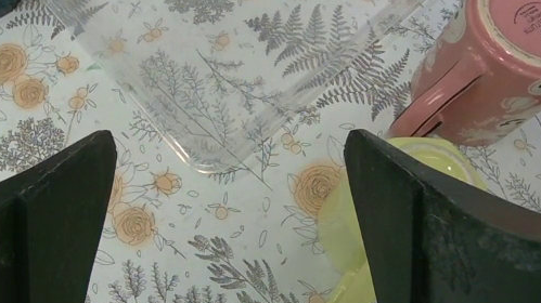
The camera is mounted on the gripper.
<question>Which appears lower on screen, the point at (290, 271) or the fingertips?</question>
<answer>The point at (290, 271).</answer>
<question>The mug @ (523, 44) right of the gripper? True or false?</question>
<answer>True.</answer>
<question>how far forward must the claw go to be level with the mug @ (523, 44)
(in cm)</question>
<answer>11.3 centimetres.</answer>
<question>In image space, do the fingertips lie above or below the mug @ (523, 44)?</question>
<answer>Below.</answer>
